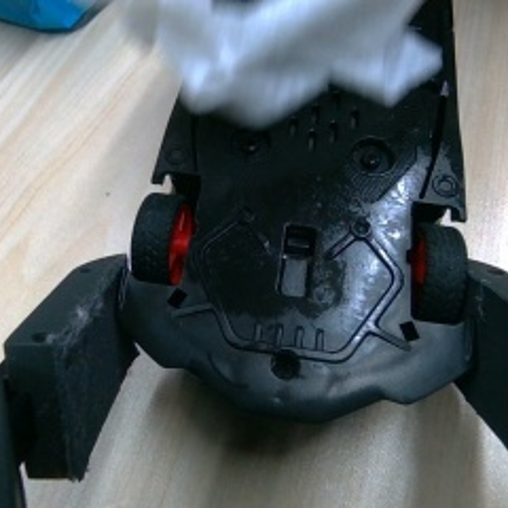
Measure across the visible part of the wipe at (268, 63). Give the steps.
Physical size ≈ 5.1 cm
Edges: (170, 63), (439, 63)
Size in pixels = 439 − 170 = 269 px
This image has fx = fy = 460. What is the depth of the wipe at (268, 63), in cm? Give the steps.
Depth = focal length × physical size / size in pixels = 460 × 5.1 / 269 = 8.7 cm
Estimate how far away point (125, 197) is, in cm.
14.4
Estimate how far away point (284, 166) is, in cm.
8.7
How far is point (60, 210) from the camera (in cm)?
14.5
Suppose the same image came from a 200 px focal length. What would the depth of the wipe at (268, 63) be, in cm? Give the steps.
Depth = focal length × physical size / size in pixels = 200 × 5.1 / 269 = 3.8 cm
